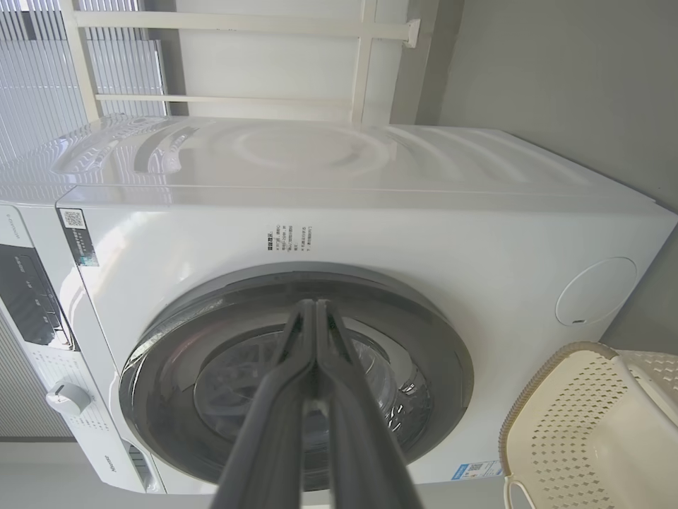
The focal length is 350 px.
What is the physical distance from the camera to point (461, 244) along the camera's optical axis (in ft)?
1.24

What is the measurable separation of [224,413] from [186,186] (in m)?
0.36

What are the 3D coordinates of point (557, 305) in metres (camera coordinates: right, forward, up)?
(0.267, 0.443, -0.062)

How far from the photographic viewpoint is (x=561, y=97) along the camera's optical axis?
1.972 feet

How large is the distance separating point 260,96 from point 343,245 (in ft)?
2.79

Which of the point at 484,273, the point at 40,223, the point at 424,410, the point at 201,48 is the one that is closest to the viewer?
the point at 40,223

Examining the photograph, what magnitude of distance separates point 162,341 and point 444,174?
38.8 centimetres

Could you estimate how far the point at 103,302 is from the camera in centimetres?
35.7

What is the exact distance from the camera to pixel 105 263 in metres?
0.33

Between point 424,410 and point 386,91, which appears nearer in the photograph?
point 424,410

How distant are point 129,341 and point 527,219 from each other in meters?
0.46

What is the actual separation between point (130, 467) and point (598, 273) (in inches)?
29.34

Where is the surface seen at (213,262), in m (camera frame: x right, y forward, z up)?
(-0.129, 0.346, -0.009)

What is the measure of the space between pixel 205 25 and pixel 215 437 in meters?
0.96

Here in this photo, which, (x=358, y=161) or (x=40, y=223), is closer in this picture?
(x=40, y=223)

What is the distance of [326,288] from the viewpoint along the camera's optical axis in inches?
13.48

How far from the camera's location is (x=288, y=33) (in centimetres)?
94.9

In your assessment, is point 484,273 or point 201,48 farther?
point 201,48

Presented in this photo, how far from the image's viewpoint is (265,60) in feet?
3.21

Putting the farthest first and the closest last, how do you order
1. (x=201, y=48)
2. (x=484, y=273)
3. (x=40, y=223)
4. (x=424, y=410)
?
1. (x=201, y=48)
2. (x=424, y=410)
3. (x=484, y=273)
4. (x=40, y=223)

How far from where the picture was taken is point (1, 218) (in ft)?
0.99

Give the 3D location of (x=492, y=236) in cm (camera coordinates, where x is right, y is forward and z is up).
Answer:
(16.0, 37.8, 1.9)

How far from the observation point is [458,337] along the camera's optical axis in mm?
409
